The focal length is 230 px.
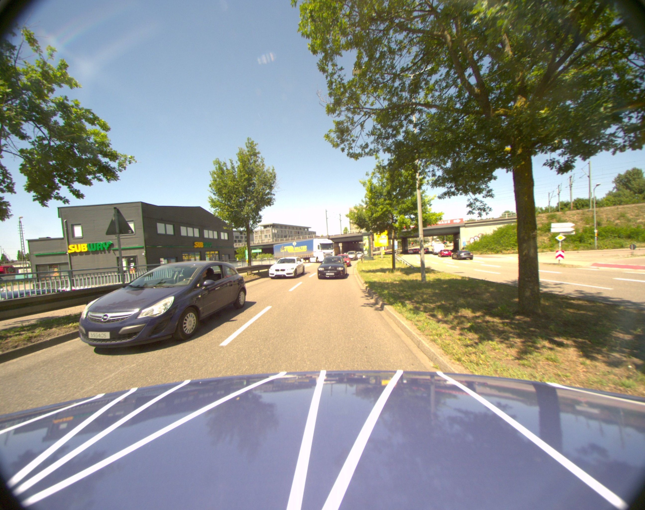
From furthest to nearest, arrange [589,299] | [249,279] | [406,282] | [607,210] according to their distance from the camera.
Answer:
[607,210], [249,279], [406,282], [589,299]

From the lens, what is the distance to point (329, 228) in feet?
235

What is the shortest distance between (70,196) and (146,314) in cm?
492

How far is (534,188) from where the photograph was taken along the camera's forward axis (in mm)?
4234

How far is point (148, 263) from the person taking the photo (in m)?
20.2

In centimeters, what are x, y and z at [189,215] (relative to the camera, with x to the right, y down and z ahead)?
(-1564, -493, 2647)

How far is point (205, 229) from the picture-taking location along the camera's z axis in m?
29.2

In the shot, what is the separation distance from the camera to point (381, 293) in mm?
8300

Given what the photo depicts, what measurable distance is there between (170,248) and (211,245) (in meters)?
7.48

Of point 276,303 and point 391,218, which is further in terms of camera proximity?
point 391,218

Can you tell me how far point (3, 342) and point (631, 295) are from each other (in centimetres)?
1653

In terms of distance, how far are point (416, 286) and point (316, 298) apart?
4358mm

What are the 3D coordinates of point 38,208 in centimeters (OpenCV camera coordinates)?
(-633, -108, 503)

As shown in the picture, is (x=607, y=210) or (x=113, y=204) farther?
(x=607, y=210)

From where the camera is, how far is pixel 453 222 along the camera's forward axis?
51630 mm

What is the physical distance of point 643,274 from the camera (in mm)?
12720

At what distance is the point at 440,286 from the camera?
9.70 m

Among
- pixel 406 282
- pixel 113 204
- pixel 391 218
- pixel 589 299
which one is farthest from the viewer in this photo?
pixel 113 204

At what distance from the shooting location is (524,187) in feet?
13.8

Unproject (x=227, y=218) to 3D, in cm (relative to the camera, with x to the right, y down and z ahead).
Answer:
(-598, -242, 1407)

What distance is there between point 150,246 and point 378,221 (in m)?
20.2

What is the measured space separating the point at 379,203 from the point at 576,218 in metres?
47.2

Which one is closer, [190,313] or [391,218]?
[190,313]
